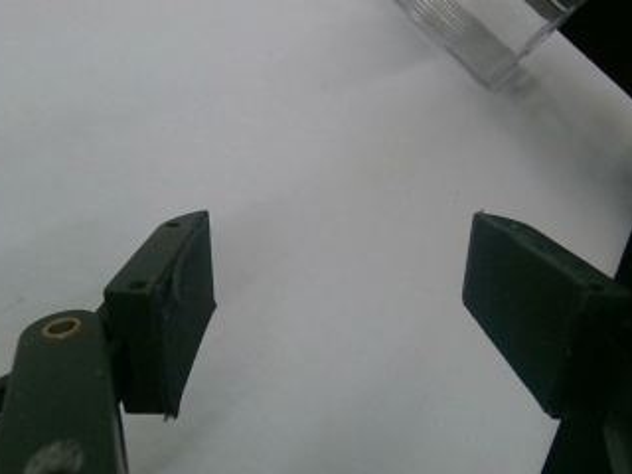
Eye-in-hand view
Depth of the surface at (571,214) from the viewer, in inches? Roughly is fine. Roughly 13 inches
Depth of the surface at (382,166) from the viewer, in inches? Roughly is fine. Roughly 10 inches
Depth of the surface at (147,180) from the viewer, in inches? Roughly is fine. Roughly 7 inches
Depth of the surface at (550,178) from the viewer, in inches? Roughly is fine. Roughly 13 inches
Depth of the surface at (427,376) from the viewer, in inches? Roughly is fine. Roughly 8 inches
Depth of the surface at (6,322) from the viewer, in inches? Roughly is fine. Roughly 5 inches
